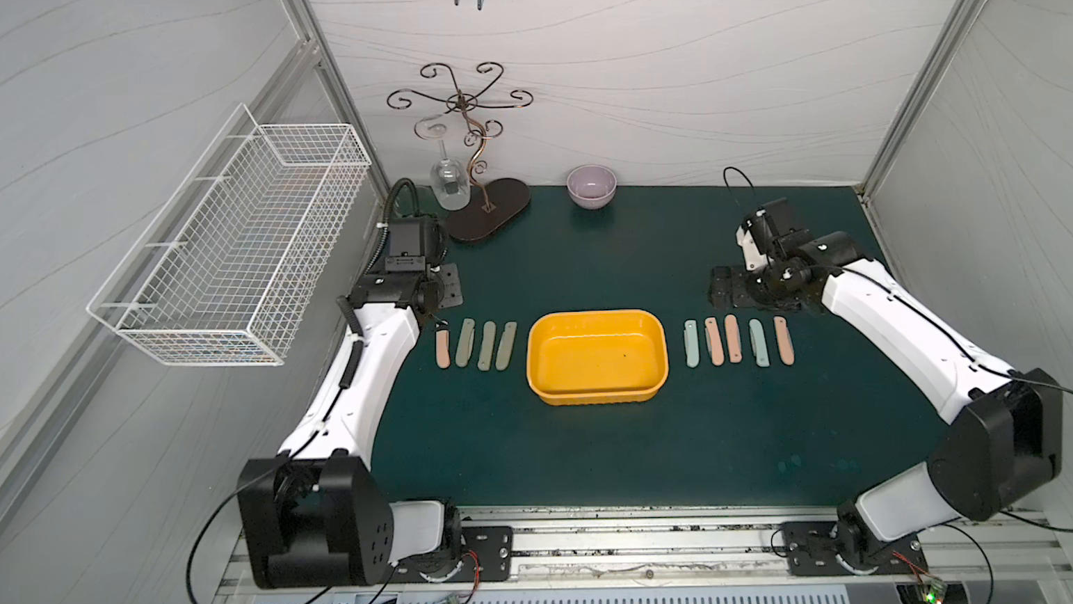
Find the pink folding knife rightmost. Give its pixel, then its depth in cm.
(734, 343), 97.3 cm
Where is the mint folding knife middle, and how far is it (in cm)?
(760, 350), 96.5 cm
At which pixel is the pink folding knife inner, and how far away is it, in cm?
(715, 344), 96.9 cm
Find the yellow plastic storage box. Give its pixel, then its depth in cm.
(576, 357), 96.0 cm
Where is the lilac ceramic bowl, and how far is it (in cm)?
(591, 186), 120.5 cm
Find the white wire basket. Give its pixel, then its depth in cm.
(228, 271), 69.6 cm
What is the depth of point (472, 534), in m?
0.762
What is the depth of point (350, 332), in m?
0.527
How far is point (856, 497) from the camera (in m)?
0.668
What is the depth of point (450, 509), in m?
0.680
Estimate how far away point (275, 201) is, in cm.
77.8
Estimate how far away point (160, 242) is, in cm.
62.2
